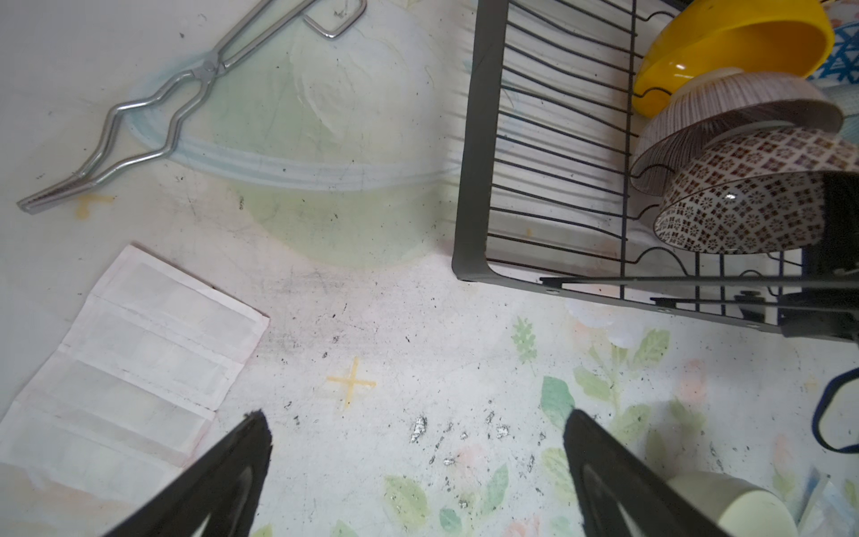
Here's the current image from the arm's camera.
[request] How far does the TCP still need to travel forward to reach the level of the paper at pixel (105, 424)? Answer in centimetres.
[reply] Approx. 5.2 cm.
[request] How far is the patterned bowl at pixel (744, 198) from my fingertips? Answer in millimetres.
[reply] Approx. 263 mm.
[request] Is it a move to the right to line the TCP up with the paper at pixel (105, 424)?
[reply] No.
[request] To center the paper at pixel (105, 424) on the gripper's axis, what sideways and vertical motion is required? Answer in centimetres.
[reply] 17.3 cm left, then 6.4 cm down.
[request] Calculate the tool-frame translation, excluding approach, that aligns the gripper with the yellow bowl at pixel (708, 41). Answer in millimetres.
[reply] 215 mm right, then 122 mm up.
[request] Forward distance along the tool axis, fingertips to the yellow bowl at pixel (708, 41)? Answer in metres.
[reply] Approx. 0.200 m.
